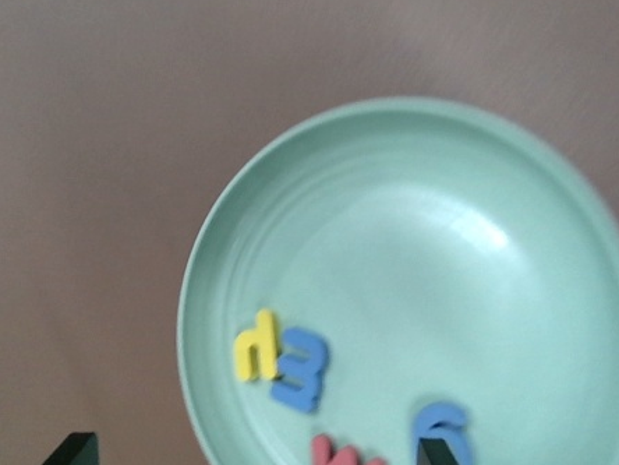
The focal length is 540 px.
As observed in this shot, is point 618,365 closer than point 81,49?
Yes

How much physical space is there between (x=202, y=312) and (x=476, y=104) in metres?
0.16

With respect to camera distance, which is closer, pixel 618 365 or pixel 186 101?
pixel 618 365

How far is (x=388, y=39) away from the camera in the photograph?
0.26 meters

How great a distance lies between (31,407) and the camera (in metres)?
0.35

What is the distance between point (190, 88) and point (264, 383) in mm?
171

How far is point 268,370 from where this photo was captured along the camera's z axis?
10.31 inches

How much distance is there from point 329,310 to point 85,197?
18.5 centimetres

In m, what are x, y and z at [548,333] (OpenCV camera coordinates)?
(0.094, 0.040, 0.214)

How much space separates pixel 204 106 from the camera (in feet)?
1.01

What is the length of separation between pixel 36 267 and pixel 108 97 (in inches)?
4.85

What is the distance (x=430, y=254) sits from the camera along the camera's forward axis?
24.0 centimetres

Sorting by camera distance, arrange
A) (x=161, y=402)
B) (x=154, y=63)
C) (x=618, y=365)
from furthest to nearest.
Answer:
(x=154, y=63) → (x=161, y=402) → (x=618, y=365)

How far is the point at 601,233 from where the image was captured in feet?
0.63

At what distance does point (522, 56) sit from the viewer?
0.23 meters

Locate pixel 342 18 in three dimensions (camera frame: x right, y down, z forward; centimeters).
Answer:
(1.6, -10.6, 27.5)

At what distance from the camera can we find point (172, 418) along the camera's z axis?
0.969ft

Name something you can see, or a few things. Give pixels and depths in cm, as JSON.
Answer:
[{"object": "green plate", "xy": [470, 281], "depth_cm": 23.1}]
